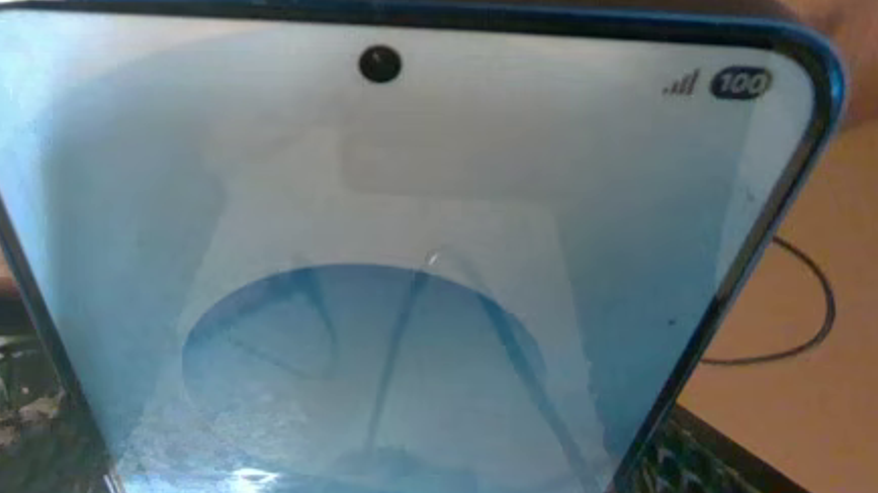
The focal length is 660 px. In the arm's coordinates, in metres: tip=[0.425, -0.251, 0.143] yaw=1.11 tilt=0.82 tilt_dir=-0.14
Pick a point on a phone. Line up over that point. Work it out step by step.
Phone: pixel (377, 273)
Spot straight below the gripper: (370, 425)
Gap right in the picture ≈ 0.005 m
Gap up in the picture ≈ 0.035 m
Picture right, in the arm's axes = (cos(yaw), sin(yaw)) = (cos(1.11), sin(1.11)) = (0.445, 0.896)
Picture up, in the arm's axes = (-sin(yaw), cos(yaw)) = (-0.896, 0.445)
Move = gap right × picture right + gap up × picture up = 0.005 × (0.445, 0.896) + 0.035 × (-0.896, 0.445) = (-0.029, 0.020) m
Goal = tip + move = (0.425, -0.251) + (-0.029, 0.020) = (0.396, -0.231) m
Distance to move = √((-0.029)² + 0.020²) = 0.035 m
Lined up before the move (within 0.02 m)? 0.035 ≥ 0.02, so no
